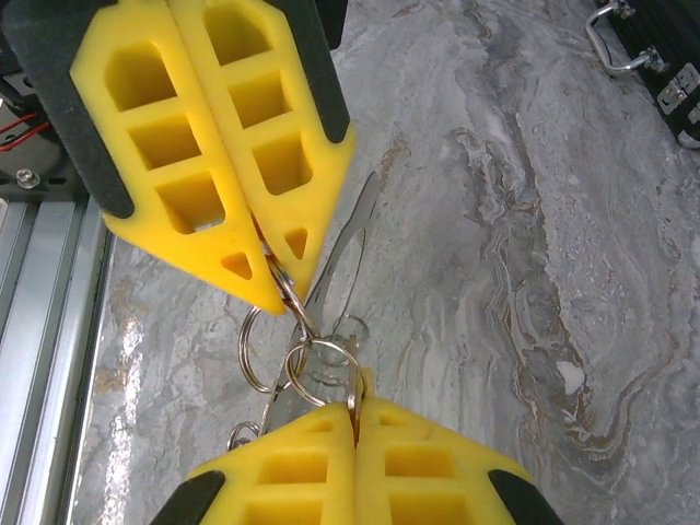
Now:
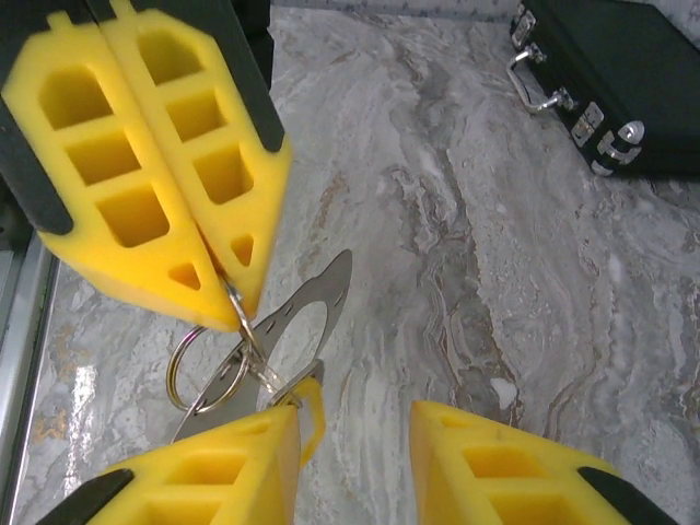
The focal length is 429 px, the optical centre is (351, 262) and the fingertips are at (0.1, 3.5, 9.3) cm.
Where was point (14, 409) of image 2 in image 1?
[78, 359]
